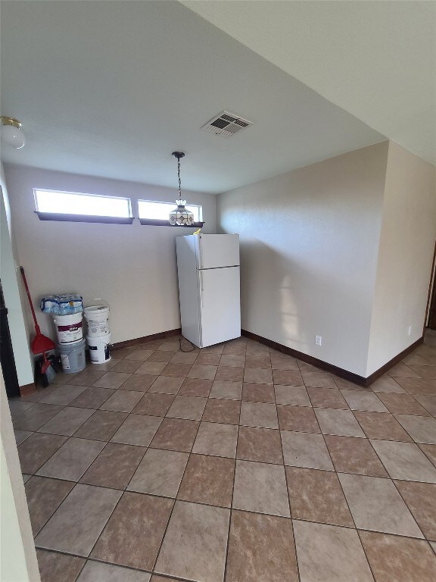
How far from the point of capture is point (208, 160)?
251cm

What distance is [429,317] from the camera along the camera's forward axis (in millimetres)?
3986

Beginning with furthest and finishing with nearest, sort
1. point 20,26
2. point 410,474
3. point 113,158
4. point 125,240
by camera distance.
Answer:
point 125,240 > point 113,158 > point 410,474 > point 20,26

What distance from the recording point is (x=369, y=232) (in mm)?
2232

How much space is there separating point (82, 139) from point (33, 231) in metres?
1.43

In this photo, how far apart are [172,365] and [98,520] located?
177 centimetres

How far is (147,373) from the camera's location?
9.29 feet

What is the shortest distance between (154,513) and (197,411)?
0.85 m

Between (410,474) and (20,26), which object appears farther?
(410,474)

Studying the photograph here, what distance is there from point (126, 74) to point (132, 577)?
8.35 feet

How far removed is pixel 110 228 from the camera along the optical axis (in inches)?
129

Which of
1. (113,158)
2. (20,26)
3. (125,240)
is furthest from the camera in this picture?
(125,240)

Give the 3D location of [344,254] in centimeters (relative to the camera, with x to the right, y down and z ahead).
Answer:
(136, -40, 245)

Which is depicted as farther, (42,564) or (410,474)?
(410,474)

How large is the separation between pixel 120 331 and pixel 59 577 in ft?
8.78

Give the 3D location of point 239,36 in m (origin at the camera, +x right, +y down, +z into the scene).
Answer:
(0.10, -1.16, 1.03)

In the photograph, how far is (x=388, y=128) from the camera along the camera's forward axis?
187 cm

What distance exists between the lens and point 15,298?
2271 mm

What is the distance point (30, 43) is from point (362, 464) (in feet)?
10.1

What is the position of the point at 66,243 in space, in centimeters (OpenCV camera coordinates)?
(-199, -62, 299)

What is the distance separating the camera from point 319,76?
128 centimetres

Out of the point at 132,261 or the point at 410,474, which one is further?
the point at 132,261

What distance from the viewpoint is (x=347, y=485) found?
143 centimetres
